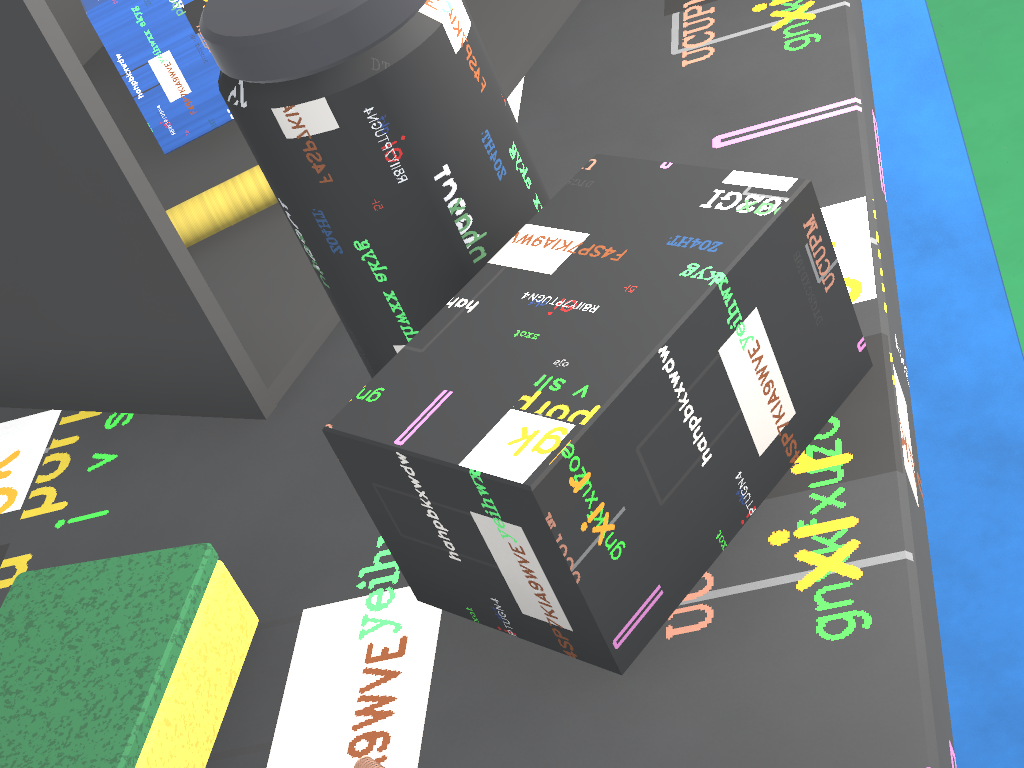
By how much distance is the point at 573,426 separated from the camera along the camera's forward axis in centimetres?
46.5

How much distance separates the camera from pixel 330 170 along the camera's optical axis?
531mm

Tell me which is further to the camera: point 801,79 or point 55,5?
point 55,5

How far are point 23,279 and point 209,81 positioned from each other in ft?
0.604

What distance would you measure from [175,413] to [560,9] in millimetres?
244

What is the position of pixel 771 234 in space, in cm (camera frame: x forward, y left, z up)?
(50.2, -6.7, 3.9)

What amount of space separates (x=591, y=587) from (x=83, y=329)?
0.831 ft

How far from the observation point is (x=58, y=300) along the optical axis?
649 millimetres

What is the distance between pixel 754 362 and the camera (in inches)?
19.95

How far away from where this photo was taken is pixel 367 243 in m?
0.545

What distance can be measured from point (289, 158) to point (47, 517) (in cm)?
18.1

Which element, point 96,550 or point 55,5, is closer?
point 96,550

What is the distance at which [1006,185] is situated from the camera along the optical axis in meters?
2.178

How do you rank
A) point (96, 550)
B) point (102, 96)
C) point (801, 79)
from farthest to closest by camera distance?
point (102, 96)
point (801, 79)
point (96, 550)

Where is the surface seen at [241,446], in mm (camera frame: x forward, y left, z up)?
(636, 89, -21)

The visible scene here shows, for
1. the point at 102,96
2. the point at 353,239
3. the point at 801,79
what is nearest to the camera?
the point at 353,239

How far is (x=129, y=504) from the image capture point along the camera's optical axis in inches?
24.94

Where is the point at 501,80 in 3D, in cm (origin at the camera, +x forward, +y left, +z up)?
(75.4, 0.4, 11.8)

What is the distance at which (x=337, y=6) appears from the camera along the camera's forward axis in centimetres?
50.8

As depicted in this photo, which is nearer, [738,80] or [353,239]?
[353,239]

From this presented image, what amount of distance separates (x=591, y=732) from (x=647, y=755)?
0.018m

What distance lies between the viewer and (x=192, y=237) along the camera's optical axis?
735 mm

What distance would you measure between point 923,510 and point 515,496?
0.135 m
